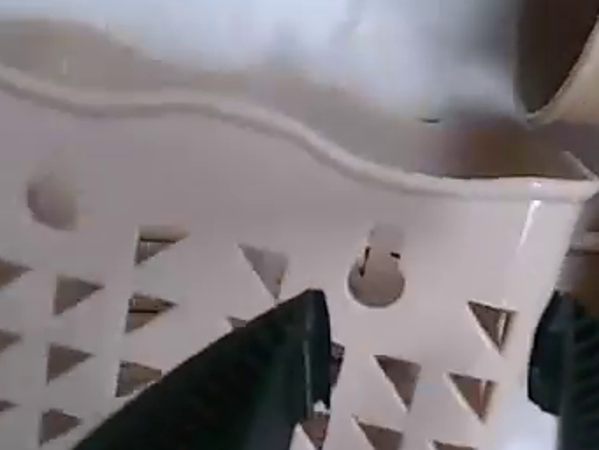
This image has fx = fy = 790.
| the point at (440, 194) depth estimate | 0.153m |
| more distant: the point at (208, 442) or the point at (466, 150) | the point at (466, 150) |
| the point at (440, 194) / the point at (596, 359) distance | 0.053m |
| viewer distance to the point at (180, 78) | 0.234m |
